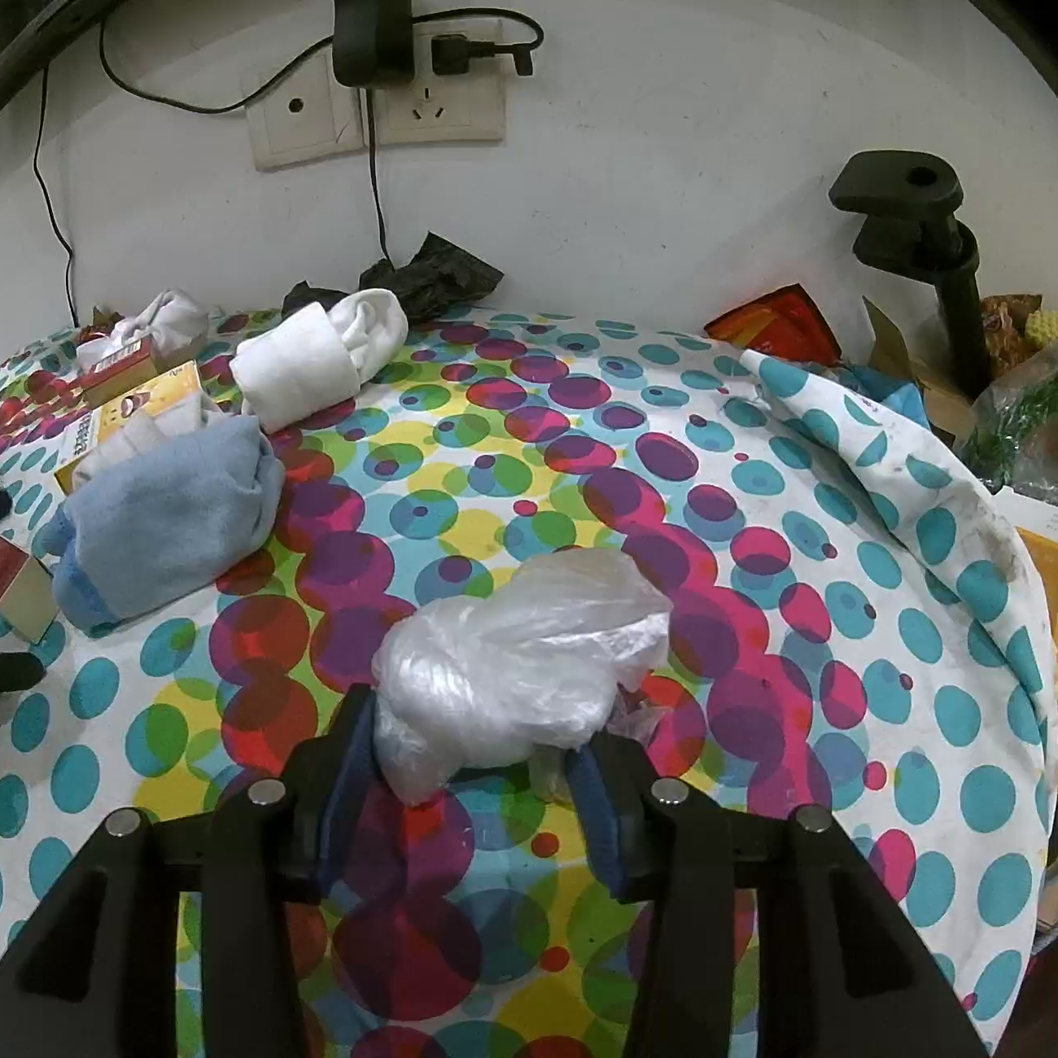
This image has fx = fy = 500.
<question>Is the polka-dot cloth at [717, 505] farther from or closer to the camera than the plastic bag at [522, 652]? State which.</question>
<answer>Farther</answer>
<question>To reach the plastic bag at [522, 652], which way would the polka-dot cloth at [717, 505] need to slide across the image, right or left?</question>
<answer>Left</answer>
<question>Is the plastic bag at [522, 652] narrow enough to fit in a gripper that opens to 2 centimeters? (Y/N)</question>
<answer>N</answer>
